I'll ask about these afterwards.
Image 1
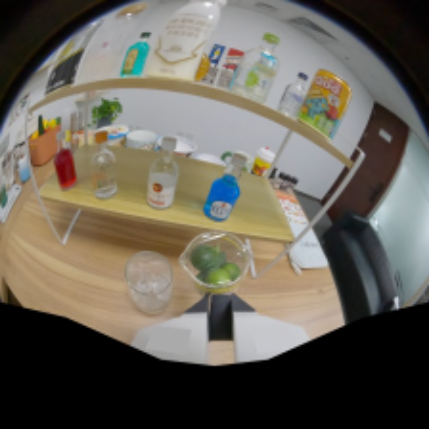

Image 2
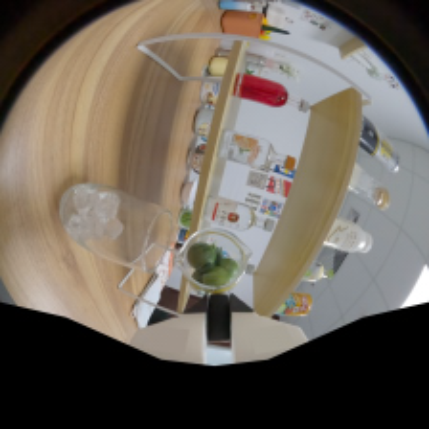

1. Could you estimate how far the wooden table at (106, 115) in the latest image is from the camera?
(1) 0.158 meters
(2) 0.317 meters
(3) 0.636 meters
1
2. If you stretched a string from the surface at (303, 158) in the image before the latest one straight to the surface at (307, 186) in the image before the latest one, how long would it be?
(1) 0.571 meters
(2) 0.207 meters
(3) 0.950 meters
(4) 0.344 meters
1
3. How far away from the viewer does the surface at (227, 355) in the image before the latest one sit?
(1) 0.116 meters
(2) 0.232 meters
2
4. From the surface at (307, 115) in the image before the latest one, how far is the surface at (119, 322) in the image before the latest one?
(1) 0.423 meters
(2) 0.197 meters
1
